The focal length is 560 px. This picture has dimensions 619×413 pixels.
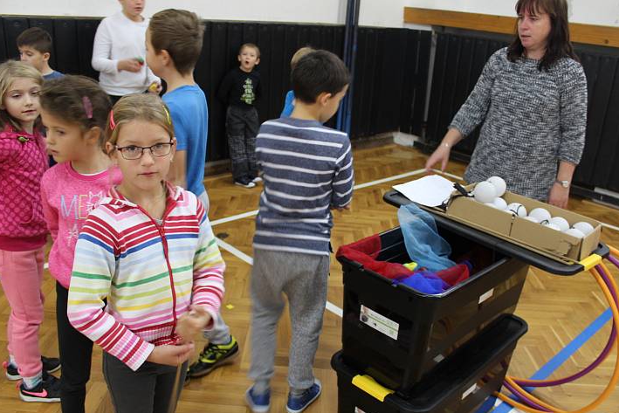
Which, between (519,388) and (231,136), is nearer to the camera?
(519,388)

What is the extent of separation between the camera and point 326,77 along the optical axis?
6.35ft

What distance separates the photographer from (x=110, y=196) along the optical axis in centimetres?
141

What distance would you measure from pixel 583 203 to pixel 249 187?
3258 millimetres

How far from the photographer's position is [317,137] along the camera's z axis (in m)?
1.93

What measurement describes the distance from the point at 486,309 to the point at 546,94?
102 centimetres

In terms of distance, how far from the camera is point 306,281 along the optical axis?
210 cm

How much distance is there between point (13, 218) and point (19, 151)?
0.83 ft

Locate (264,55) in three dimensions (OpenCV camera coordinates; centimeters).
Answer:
(-44, -147, 548)

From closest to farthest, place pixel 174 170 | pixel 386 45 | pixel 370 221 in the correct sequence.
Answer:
1. pixel 174 170
2. pixel 370 221
3. pixel 386 45

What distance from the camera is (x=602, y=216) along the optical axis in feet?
16.9

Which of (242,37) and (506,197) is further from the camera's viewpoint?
(242,37)

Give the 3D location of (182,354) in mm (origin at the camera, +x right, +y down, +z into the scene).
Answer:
(-325, 378, 1441)

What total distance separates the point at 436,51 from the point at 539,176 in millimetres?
4386

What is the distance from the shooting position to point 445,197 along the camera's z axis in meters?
2.19

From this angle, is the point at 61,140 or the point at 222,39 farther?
the point at 222,39

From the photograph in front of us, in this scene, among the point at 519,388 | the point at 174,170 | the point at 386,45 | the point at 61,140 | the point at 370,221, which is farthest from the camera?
the point at 386,45

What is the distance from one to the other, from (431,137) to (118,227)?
5937 millimetres

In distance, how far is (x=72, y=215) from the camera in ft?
5.70

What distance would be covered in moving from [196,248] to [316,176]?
0.58 metres

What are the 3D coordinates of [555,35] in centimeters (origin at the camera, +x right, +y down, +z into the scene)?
(105, -73, 240)

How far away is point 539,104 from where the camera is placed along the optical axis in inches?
97.4

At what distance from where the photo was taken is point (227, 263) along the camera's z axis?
3711 millimetres
